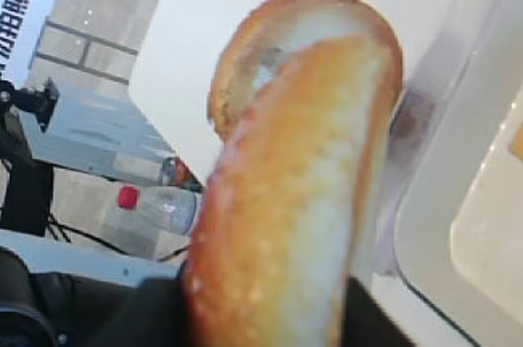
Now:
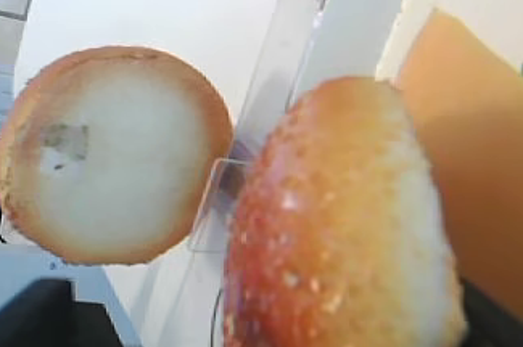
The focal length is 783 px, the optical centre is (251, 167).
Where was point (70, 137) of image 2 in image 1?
[281, 61]
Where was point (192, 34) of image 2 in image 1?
hidden
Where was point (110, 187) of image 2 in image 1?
hidden
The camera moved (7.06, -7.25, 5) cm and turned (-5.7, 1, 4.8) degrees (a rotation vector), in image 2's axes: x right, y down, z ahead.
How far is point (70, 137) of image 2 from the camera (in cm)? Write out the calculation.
Same point in image 1: (281, 61)
Lens distortion: small
Corrected for the turn = (281, 61) rotated by (5.7, -1, -4.8) degrees = (255, -21)
Parallax in x = 255 - 70 = 185 px
Pixels from centre = 255 - 251 = 4 px
Depth = (focal length * move right - pixels from centre * move ahead) / parallax = (783 * 7.06 - 4 * 5) / 185 = (5527.98 - 20) / 185 = 5507.98 / 185 = 29.8 cm
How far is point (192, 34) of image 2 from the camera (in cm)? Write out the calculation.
Same point in image 1: hidden, so can't triangulate
Estimated depth ≈ 41.0 cm
